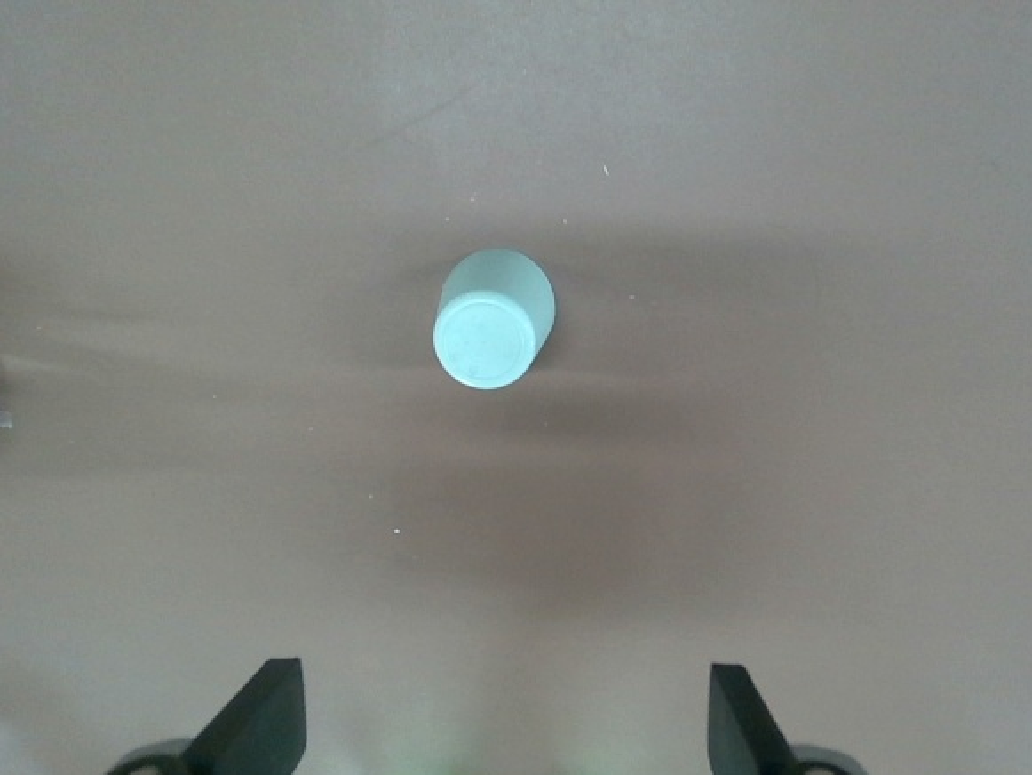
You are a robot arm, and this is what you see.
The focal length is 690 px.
Width across the light blue cup at 496,301, please.
A. 2.4 inches B. 1.1 inches C. 5.1 inches D. 0.5 inches
-> A
The light blue cup at 496,301 — depth?
A. 14.4 inches B. 7.3 inches
-> A
